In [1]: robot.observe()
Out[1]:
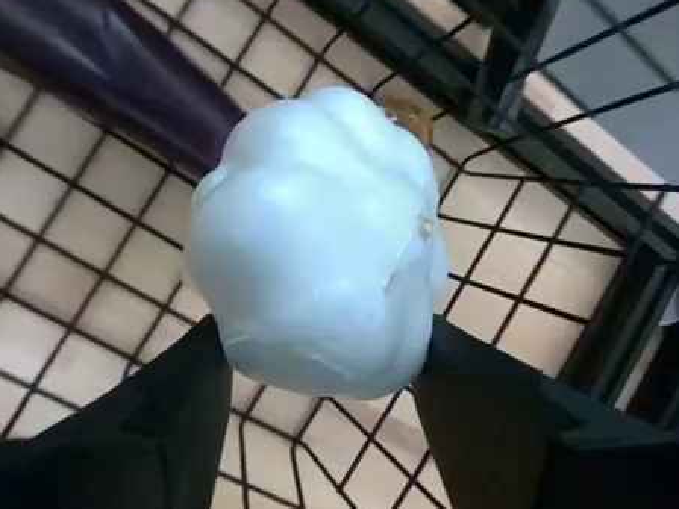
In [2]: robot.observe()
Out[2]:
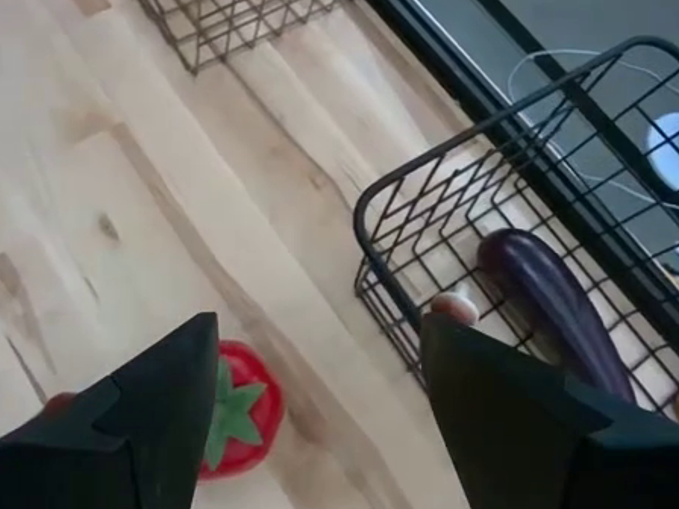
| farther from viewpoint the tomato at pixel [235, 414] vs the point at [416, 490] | point at [416, 490] |
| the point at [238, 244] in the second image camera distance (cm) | 32.4 |
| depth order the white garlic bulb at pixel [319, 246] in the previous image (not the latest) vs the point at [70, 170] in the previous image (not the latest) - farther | point at [70, 170] in the previous image (not the latest) |
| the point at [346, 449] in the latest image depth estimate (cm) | 29.6 |
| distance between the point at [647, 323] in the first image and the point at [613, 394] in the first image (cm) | 4.3 |
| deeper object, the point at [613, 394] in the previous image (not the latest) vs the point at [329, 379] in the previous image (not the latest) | point at [613, 394] in the previous image (not the latest) |
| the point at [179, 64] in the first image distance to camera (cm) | 16.3 |
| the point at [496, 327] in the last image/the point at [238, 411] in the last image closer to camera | point at [238, 411] in the last image |
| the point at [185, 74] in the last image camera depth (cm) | 35.9 |
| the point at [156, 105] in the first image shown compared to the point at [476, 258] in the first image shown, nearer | point at [156, 105] in the first image shown |
